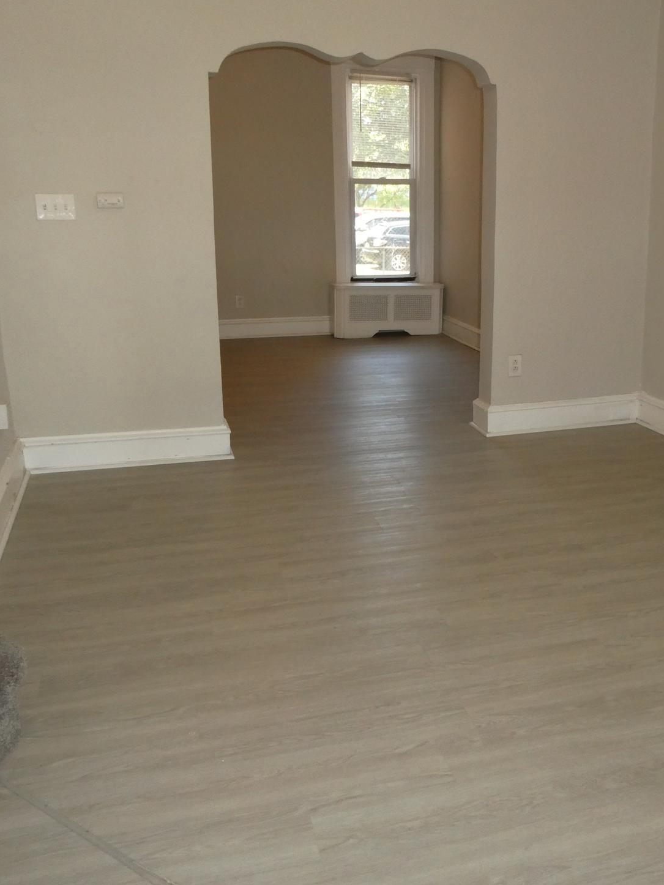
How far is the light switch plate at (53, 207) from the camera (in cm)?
398.7
